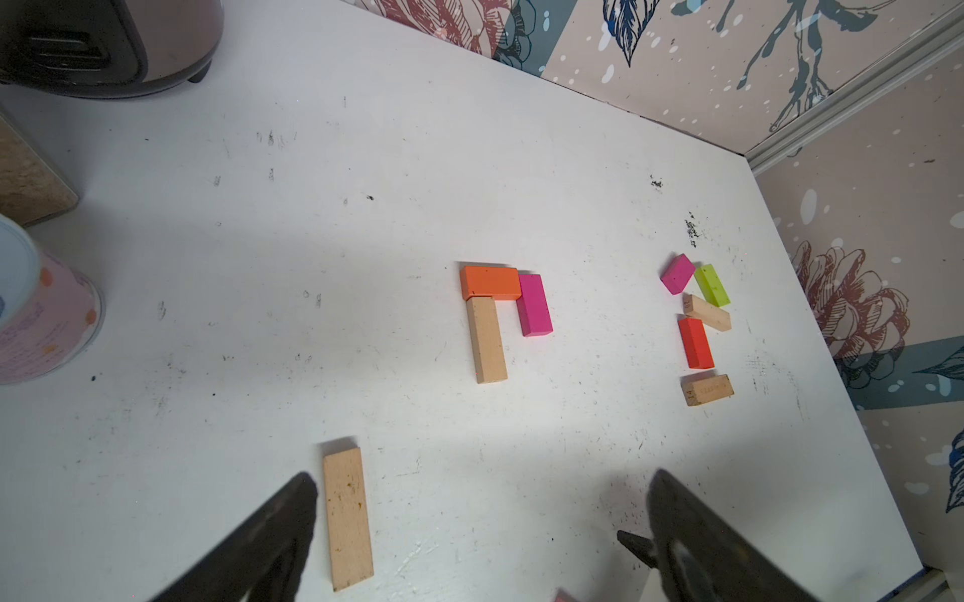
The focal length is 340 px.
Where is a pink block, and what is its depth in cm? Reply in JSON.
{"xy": [533, 308], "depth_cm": 34.6}
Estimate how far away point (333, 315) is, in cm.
27.9
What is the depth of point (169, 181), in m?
0.26
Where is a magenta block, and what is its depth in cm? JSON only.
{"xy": [678, 274], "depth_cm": 46.8}
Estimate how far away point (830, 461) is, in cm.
48.7
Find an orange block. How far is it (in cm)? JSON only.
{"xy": [487, 281], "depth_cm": 33.4}
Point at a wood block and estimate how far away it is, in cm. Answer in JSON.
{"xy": [349, 540], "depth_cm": 22.0}
